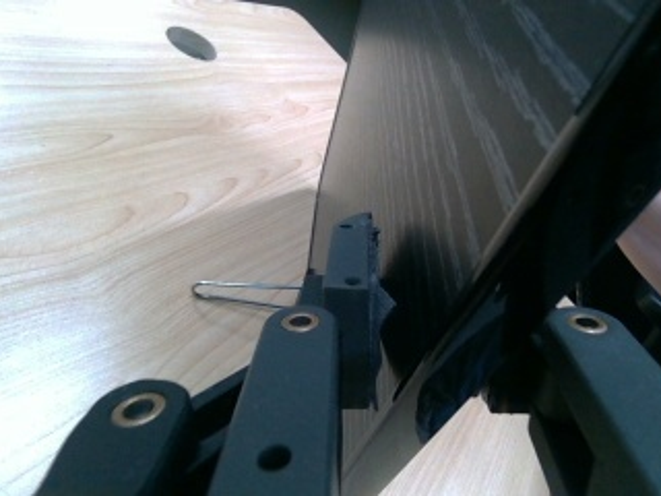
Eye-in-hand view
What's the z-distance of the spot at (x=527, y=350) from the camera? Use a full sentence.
The camera sees the spot at (x=527, y=350) at a depth of 77 mm.
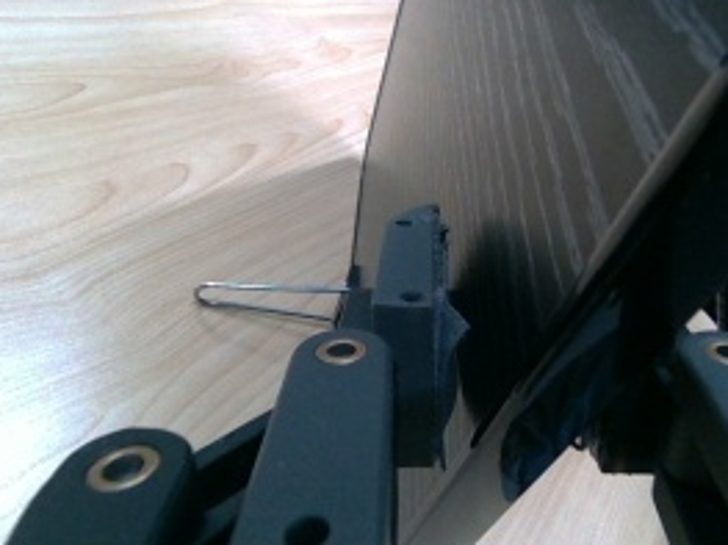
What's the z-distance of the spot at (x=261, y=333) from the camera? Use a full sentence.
The camera sees the spot at (x=261, y=333) at a depth of 292 mm.
